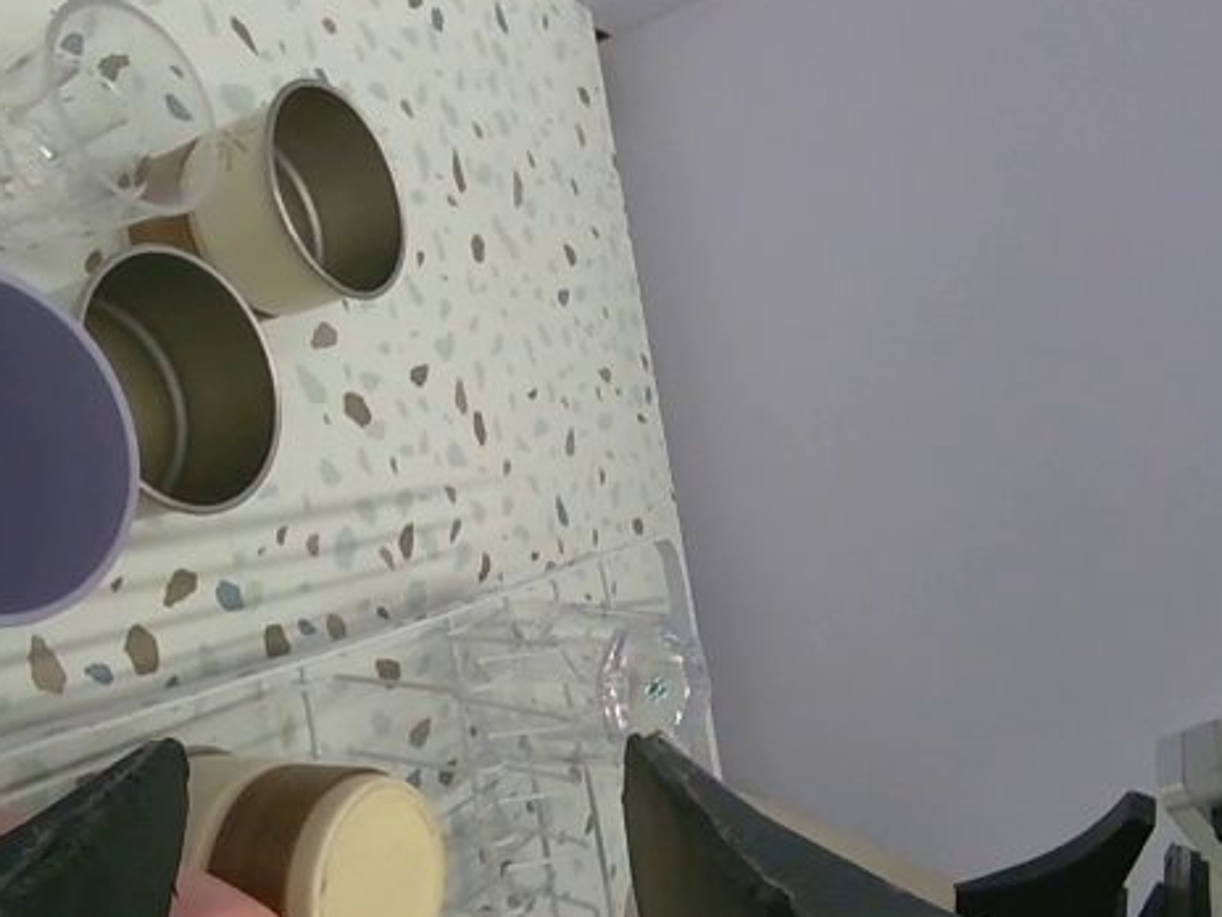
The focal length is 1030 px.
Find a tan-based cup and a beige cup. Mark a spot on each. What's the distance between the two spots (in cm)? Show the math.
Tan-based cup: at (180, 341), depth: about 33.3 cm
Beige cup: at (333, 847), depth: about 28.4 cm
Offset in the image plane: about 16.2 cm
Depth offset = 33.3 - 28.4 = 4.9 cm
Straight-line distance = sqrt(offset in the image plane^2 + depth offset^2) = sqrt(16.2^2 + 4.9^2) = 16.9 cm
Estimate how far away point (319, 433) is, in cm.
47.3
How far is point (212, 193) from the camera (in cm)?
35.6
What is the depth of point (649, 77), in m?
0.86
